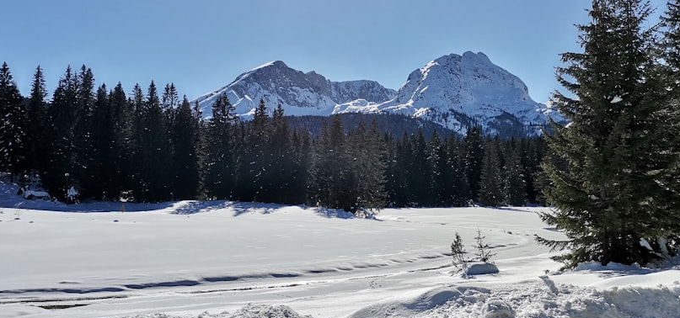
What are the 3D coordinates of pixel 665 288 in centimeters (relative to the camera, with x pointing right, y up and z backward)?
(453, -180, -639)

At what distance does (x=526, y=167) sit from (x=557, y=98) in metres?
69.8

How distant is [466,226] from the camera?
3380 cm

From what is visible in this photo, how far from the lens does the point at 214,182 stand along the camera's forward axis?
53.4 metres

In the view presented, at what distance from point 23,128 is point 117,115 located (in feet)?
33.5

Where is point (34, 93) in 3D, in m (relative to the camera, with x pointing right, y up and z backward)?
(-35.70, 7.62, -48.45)

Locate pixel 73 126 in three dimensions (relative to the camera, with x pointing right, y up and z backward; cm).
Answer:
(-3041, 369, -4760)

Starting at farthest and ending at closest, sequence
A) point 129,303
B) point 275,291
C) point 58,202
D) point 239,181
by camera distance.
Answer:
point 239,181 → point 58,202 → point 275,291 → point 129,303

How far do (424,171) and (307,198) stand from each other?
23870 mm

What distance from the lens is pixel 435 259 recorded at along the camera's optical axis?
18016 mm

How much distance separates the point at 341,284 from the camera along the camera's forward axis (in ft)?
37.1

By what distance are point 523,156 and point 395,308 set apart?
7900 centimetres

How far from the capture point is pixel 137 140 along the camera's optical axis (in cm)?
4909

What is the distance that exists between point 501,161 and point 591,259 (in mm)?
69544

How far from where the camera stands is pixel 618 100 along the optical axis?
11600 millimetres

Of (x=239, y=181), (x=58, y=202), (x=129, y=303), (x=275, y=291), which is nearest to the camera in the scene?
(x=129, y=303)

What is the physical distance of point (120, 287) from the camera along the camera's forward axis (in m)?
9.97

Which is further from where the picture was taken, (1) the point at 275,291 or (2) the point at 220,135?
(2) the point at 220,135

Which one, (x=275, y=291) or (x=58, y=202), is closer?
(x=275, y=291)

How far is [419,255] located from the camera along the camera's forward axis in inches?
726

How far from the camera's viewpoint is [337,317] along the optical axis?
238 inches

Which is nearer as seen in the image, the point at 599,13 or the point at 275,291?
the point at 275,291

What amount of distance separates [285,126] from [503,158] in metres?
42.0
